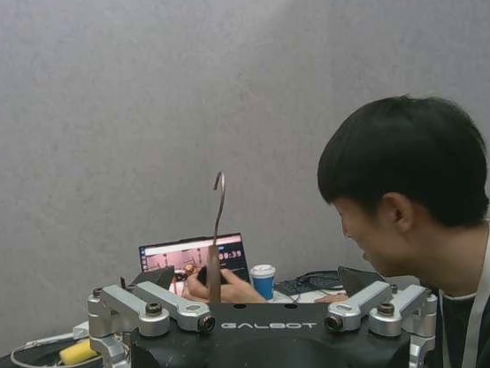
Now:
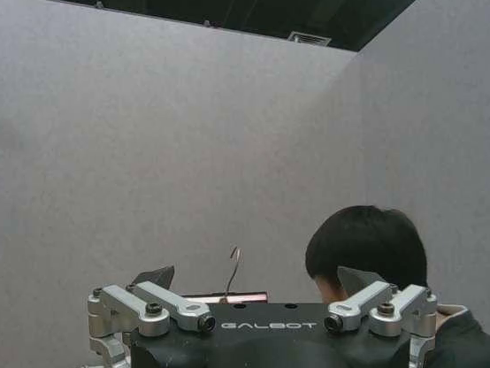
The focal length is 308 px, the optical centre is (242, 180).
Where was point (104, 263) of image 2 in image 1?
[40, 218]
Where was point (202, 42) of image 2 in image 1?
out of view
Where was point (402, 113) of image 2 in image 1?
[380, 20]
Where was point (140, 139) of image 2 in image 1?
[66, 59]
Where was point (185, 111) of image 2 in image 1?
[122, 23]
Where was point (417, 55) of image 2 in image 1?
out of view
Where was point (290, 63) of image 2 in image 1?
out of view
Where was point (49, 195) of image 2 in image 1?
out of view
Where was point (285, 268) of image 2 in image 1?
[256, 204]
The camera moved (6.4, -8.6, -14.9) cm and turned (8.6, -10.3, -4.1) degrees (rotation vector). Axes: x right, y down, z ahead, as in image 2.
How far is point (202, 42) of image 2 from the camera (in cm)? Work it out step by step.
Match in image 1: out of view, so can't triangulate
Estimated depth ~ 122.4 cm
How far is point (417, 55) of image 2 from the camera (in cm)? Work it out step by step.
Match in image 1: out of view, so can't triangulate
Estimated depth ~ 99.7 cm
